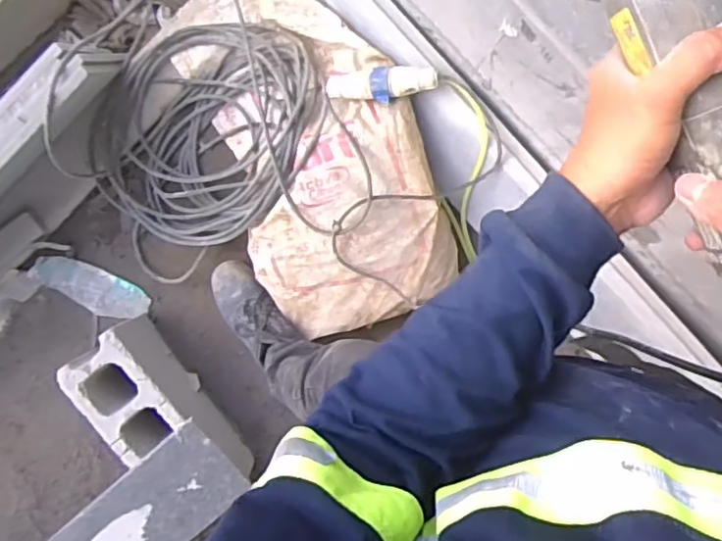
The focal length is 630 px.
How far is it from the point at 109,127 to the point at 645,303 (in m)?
1.12

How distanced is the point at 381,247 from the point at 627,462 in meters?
0.89

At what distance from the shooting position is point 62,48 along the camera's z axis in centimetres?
105.9

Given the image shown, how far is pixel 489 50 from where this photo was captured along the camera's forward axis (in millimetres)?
901

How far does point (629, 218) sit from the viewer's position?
0.36 m

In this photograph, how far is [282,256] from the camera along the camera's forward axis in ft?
3.92

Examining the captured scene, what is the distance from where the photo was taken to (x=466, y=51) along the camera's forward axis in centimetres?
101.1

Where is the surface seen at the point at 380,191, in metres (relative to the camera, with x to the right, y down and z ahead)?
(0.035, -0.144, 1.144)

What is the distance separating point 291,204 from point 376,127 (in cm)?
20.9

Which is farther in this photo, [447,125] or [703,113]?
[447,125]

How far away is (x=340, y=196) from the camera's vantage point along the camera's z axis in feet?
3.76

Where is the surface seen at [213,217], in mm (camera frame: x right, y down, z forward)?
(-310, -112, 1317)

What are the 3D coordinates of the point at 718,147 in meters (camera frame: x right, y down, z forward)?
(0.190, -0.065, 0.332)

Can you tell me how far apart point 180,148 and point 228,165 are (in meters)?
0.11

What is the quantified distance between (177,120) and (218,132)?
0.09 metres

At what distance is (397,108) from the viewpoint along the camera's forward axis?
111.5cm

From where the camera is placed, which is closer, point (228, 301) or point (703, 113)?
point (703, 113)

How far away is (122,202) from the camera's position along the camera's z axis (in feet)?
4.34

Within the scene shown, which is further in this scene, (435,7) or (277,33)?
(277,33)

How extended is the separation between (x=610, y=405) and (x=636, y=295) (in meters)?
0.86

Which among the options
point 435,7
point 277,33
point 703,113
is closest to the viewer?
point 703,113

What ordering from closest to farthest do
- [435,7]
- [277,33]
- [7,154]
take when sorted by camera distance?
[435,7]
[7,154]
[277,33]

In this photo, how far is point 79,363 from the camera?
1.21 metres
